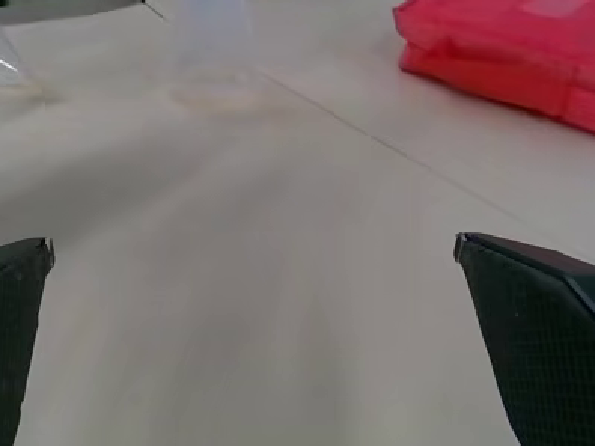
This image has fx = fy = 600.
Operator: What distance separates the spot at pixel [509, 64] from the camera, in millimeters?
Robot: 538
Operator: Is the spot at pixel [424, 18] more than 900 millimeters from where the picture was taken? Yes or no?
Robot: No
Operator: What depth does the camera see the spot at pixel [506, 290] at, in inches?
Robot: 3.6
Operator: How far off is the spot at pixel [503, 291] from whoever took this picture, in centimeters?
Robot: 9.2
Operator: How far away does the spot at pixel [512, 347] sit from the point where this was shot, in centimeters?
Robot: 8.9
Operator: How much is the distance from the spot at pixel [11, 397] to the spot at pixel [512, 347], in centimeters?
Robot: 7.1
